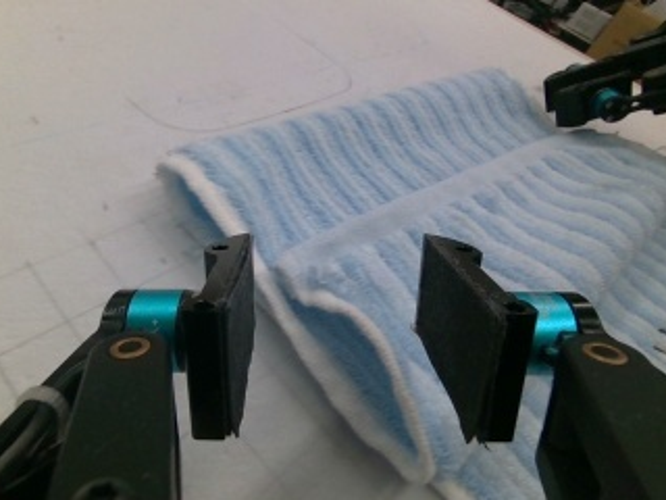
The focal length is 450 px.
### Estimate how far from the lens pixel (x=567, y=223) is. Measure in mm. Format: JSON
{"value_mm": 226}

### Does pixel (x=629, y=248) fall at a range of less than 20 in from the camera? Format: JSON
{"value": true}

